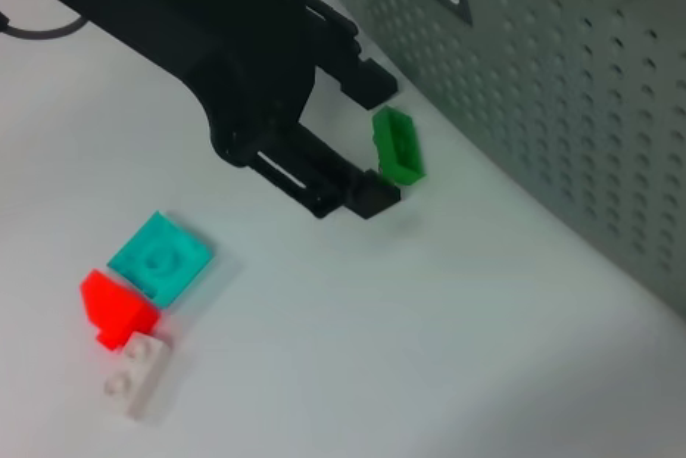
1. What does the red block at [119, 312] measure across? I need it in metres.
roughly 0.030 m
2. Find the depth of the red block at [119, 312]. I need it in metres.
The camera is 0.363 m from the red block at [119, 312].
